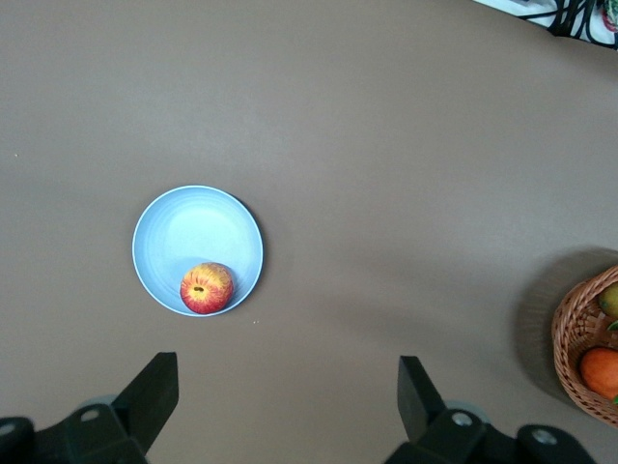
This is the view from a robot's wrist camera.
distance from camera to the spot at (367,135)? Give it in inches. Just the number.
22.2
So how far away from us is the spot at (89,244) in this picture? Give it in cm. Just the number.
59.1
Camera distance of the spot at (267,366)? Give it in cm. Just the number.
60.3
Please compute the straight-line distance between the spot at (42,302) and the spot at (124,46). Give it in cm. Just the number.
42.4
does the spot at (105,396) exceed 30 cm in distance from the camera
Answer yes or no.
Yes
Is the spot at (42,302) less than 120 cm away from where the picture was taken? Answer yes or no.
Yes
